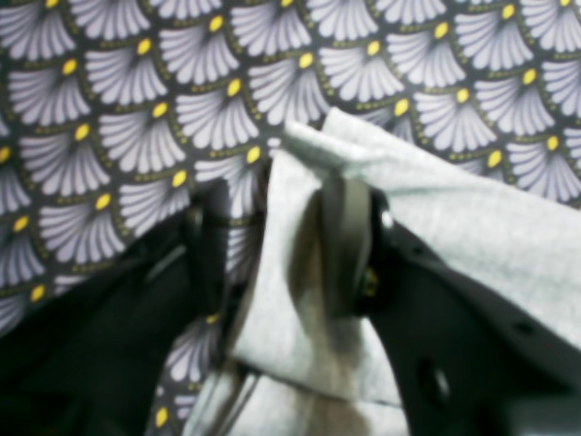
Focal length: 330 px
[INFO] extra camera distance the point at (20,202) compared to the point at (195,260): 2.9 cm.
[INFO] the T-shirt located at (491,254) camera depth: 11.4 cm.
[INFO] the point at (379,352) distance to camera: 11.1 cm.
